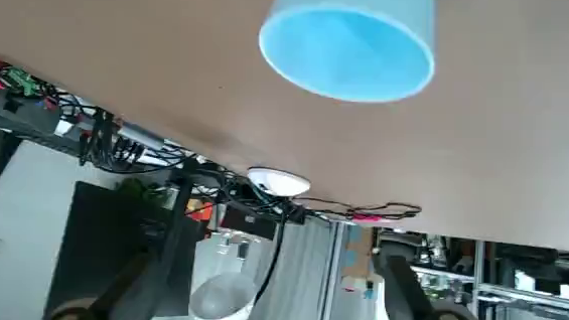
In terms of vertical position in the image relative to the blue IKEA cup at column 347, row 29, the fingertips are further down.
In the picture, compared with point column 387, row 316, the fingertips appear higher.
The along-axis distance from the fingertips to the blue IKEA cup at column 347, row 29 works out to 6 cm.
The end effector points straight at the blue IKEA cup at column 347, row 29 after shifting 3 cm right and 10 cm up.
